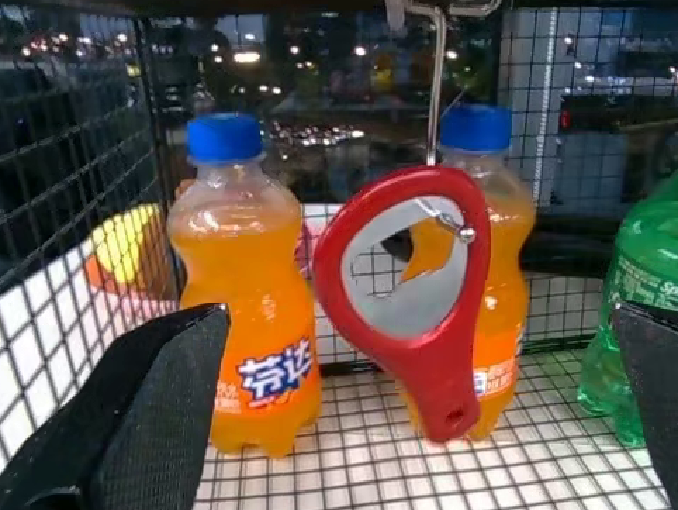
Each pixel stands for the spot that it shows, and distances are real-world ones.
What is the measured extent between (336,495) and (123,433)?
216 mm

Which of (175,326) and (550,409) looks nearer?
(175,326)

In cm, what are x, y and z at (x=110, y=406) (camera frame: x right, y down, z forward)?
(-2.7, 1.8, 6.7)

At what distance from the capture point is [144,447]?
0.222 feet

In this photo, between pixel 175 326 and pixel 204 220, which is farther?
pixel 204 220

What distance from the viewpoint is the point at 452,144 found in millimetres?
248

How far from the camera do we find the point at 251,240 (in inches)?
9.51

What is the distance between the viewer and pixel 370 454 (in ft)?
0.924

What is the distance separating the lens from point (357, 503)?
25.2 centimetres

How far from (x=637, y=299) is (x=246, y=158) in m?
0.184

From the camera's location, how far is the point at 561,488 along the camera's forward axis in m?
0.252

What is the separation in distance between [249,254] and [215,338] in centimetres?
14.9

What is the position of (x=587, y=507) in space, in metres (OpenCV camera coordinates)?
(0.113, 0.115, 0.240)

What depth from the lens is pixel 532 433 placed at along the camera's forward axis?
0.943 feet

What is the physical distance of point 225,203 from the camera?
24.1 cm

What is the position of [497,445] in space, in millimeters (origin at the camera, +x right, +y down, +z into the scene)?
(83, 100, 282)

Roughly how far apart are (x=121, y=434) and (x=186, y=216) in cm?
18.5

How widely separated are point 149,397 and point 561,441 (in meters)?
0.265

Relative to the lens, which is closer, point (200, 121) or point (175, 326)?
point (175, 326)

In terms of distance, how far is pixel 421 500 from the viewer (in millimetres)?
252

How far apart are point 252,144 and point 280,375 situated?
4.23 inches
